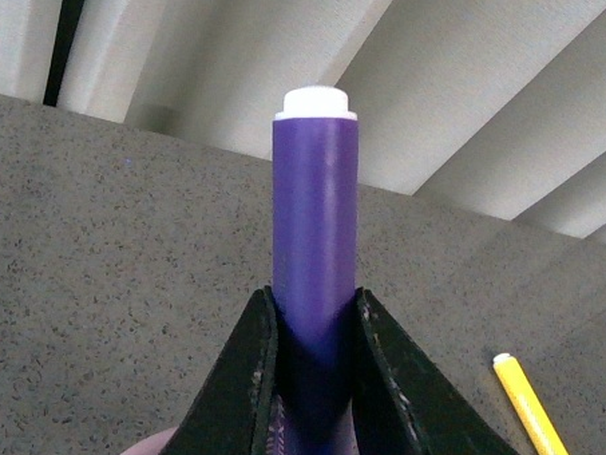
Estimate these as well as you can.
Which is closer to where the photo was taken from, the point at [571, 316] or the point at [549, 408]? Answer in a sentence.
The point at [549, 408] is nearer.
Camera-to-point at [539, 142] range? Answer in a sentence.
The camera is 490 mm from the point at [539, 142].
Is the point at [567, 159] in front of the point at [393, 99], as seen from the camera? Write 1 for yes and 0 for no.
0
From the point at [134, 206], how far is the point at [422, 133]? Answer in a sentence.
I'd say 236 mm.
